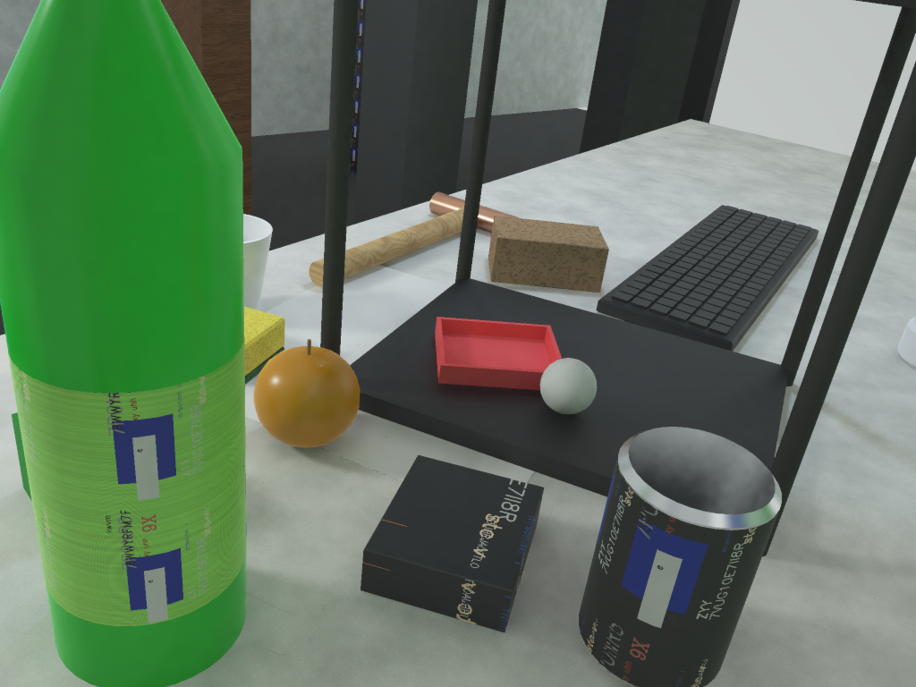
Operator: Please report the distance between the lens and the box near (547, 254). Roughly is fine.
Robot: 81 centimetres.
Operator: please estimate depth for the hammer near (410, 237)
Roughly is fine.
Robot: 84 centimetres.
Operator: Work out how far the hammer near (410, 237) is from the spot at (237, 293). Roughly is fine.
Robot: 54 centimetres.
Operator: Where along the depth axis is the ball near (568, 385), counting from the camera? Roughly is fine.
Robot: 56 centimetres.
